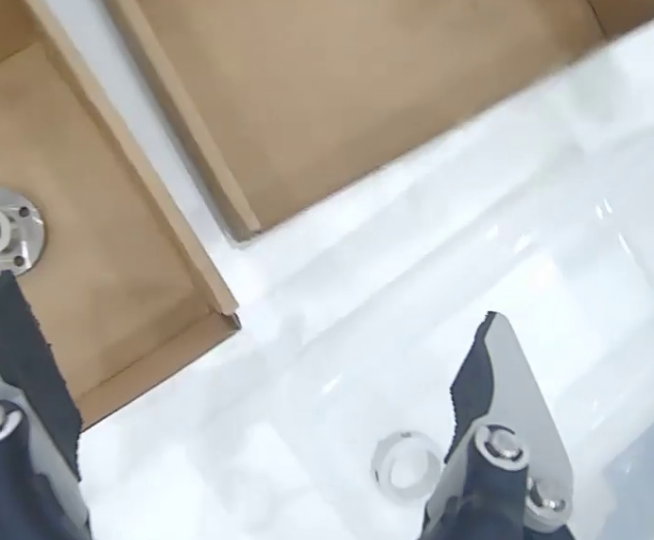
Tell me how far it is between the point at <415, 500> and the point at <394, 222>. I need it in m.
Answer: 0.191 m.
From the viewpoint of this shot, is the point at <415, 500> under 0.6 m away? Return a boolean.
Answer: True
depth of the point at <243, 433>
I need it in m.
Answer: 0.288 m.
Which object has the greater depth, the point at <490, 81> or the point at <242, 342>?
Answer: The point at <490, 81>.
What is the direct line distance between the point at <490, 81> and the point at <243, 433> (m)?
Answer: 0.295 m.
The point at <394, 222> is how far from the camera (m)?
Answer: 0.320 m.
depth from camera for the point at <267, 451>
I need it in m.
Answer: 0.292 m.
